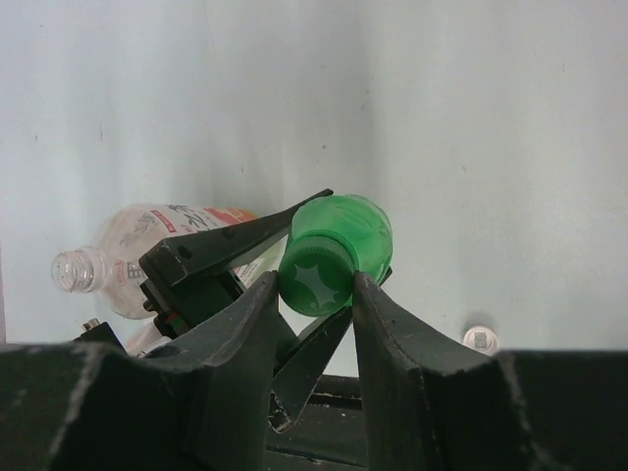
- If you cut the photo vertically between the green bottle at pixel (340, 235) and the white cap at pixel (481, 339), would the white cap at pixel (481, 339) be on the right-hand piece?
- yes
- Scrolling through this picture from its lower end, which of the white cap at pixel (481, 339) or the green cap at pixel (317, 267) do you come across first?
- the white cap
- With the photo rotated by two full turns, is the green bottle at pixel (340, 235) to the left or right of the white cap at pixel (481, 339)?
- left
